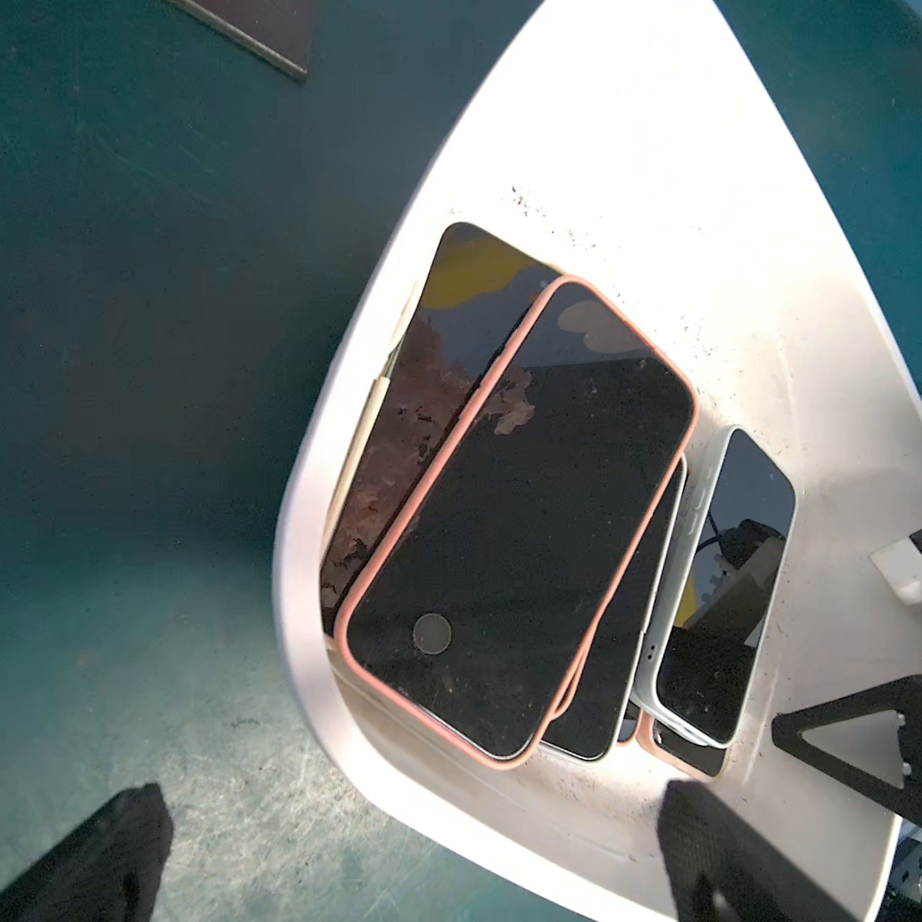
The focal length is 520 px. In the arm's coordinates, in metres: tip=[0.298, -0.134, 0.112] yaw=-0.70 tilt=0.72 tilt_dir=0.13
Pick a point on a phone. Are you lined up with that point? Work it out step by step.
Phone: at (483, 587)
Where the gripper would land if lowered straight down: (359, 741)
Error right in the picture ≈ 0.057 m
Error up in the picture ≈ 0.026 m
Picture right, in the arm's axes = (cos(yaw), sin(yaw)) = (cos(-0.70), sin(-0.70)) = (0.765, -0.644)
Picture up, in the arm's axes = (-sin(yaw), cos(yaw)) = (0.644, 0.765)
Move = error right * picture right + error up * picture up = 0.057 * (0.765, -0.644) + 0.026 * (0.644, 0.765) = (0.060, -0.017) m
Target = tip + move = (0.298, -0.134) + (0.060, -0.017) = (0.358, -0.151) m
Distance to move = sqrt(0.060^2 + (-0.017)^2) = 0.062 m
Lined up (within 0.02 m)? 0.062 >= 0.02, so no
